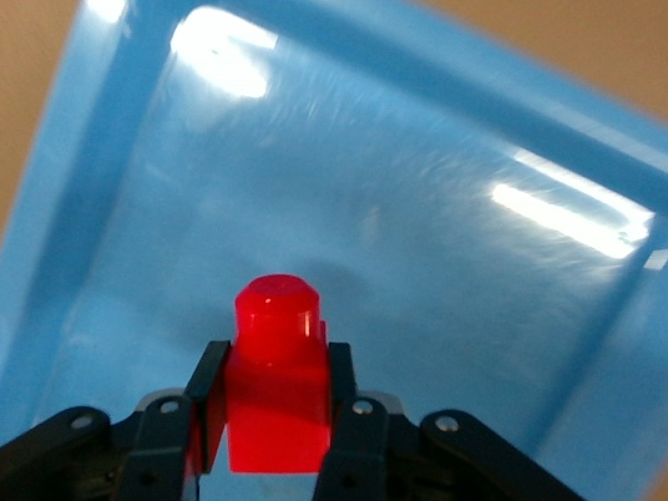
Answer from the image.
width (the red block)	29 millimeters
the red block real-world length	56 millimeters
the red block z distance from camera	136 millimeters
